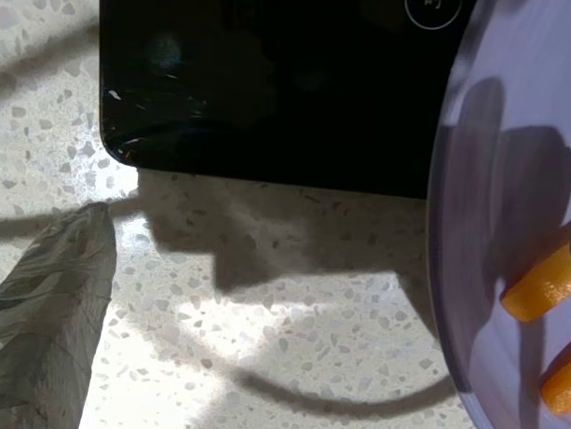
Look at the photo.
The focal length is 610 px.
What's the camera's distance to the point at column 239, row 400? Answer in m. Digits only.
0.167

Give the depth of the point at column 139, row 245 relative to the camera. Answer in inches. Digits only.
6.0

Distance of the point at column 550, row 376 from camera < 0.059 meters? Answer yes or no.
no

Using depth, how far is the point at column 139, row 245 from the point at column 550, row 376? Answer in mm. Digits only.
105

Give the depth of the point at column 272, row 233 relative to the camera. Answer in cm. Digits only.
15.2

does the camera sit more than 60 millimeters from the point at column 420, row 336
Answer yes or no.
yes

